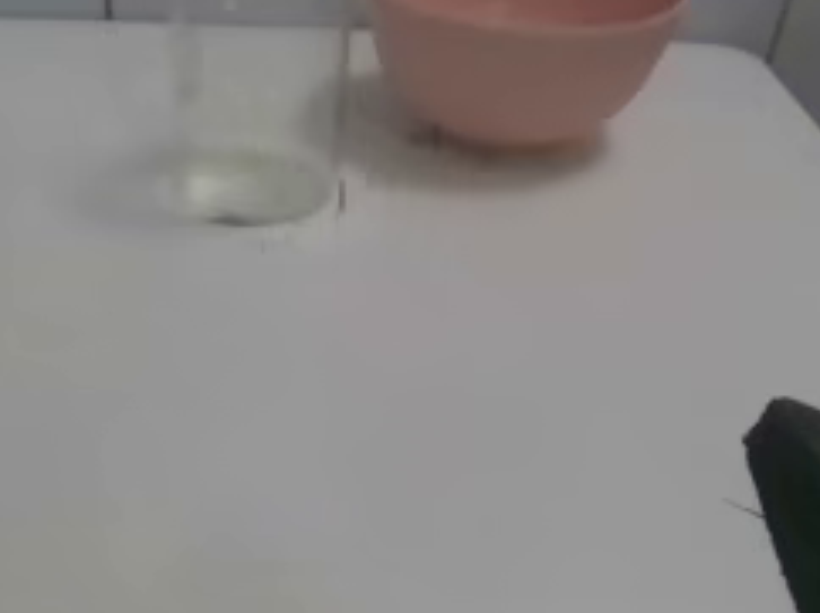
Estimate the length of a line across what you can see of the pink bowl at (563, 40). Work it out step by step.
Physical size ≈ 12.7 cm
Endpoints: (377, 40), (669, 40)
Size in pixels = 669 − 377 = 292 px
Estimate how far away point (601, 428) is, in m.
0.38
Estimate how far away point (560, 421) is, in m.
0.38
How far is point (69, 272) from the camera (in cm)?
44.4
